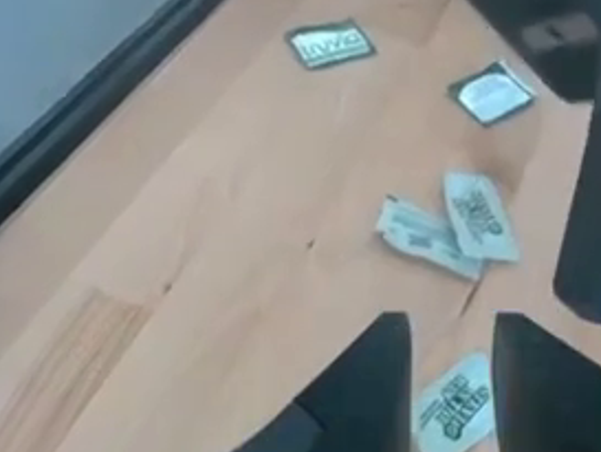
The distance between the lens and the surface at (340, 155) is 422 millimetres.
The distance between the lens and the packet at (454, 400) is 326 millimetres.
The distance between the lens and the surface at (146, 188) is 398 millimetres.
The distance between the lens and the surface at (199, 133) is 426 millimetres.
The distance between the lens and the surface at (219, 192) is 399 millimetres.
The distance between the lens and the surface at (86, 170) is 403 millimetres.
